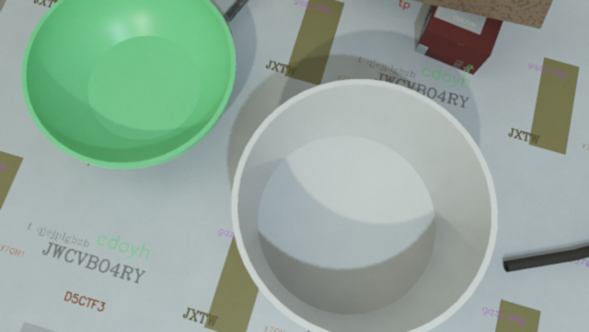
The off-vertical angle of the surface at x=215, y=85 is 48°.
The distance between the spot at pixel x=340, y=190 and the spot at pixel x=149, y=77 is 13.9 cm.
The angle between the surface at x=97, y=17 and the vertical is 42°.
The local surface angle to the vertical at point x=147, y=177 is 90°.
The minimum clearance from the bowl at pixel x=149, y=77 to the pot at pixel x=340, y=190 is 3.2 cm.
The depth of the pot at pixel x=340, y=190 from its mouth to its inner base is 6.4 cm.
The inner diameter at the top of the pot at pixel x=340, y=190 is 11.8 cm.
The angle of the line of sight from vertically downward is 14°.
